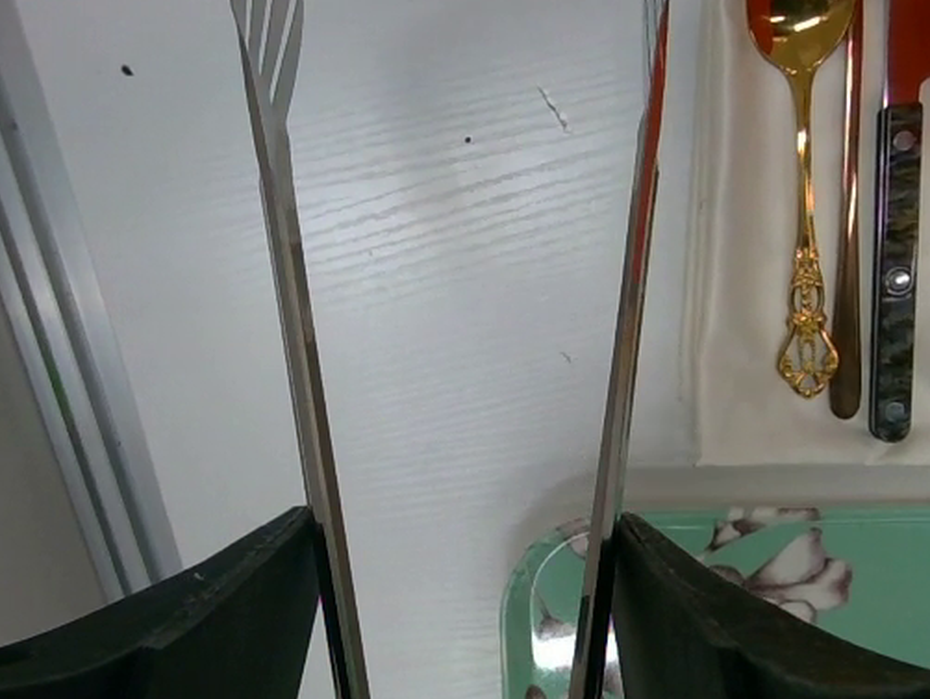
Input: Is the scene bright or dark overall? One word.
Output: Bright
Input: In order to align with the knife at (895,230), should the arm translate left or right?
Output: right
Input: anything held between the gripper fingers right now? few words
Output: No, nothing held
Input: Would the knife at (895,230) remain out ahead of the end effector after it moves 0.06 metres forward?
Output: yes
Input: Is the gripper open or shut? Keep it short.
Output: Open, fingers apart
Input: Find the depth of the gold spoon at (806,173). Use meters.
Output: roughly 0.250 metres
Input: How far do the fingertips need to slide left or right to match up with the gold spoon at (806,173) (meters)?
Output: right: 0.115 metres
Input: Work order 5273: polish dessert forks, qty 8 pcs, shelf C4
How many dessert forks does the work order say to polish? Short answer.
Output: 8 pcs
